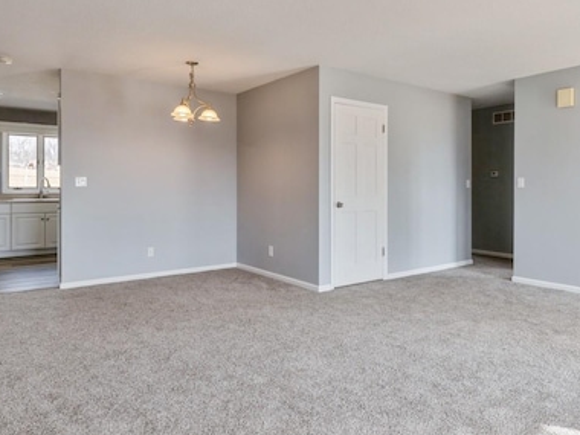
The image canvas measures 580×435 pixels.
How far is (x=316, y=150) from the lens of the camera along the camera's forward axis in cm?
500

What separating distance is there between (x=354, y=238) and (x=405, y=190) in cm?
106

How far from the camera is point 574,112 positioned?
4.74 meters

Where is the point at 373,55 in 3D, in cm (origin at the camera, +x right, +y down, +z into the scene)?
(86, -166, 454)

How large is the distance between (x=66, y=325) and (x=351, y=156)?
329cm

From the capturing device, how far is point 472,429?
6.92ft

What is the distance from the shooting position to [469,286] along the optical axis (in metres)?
5.22

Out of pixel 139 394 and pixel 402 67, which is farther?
pixel 402 67

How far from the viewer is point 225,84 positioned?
5.90m

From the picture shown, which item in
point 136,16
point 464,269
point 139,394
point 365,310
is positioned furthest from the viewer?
point 464,269

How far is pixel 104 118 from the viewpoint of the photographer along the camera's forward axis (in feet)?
18.1

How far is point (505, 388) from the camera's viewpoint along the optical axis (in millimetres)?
2539

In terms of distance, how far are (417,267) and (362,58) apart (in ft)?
9.38

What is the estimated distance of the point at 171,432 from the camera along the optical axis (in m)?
2.18

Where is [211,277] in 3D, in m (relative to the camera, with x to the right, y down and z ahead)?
(-0.97, 0.74, 5.89)

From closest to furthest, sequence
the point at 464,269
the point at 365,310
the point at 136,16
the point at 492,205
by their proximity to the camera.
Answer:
the point at 136,16 < the point at 365,310 < the point at 464,269 < the point at 492,205

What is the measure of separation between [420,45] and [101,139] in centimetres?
377

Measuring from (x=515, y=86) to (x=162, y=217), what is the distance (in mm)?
4710

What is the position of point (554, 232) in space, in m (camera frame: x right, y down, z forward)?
(3.02, 0.17, 4.99)

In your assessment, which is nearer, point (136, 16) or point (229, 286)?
point (136, 16)

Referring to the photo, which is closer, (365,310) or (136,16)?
(136,16)

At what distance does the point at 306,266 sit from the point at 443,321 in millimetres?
1811

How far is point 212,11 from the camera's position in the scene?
3.47m
